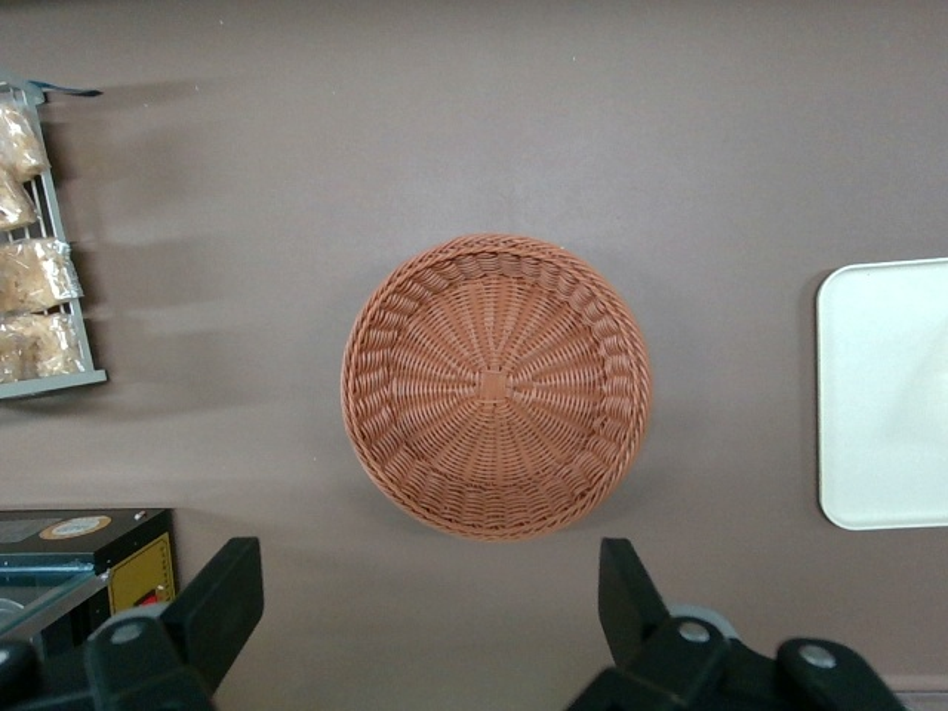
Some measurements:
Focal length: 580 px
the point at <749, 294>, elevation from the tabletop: 0.0 centimetres
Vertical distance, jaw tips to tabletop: 43.2 centimetres
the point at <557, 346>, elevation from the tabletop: 1.6 centimetres
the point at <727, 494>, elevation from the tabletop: 0.0 centimetres
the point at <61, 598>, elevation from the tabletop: 15.2 centimetres
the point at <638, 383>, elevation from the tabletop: 5.7 centimetres
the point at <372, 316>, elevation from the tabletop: 5.4 centimetres
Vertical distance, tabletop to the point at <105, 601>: 11.0 centimetres
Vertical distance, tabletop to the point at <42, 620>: 17.5 centimetres
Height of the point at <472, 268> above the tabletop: 3.4 centimetres
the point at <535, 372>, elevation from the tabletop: 1.7 centimetres
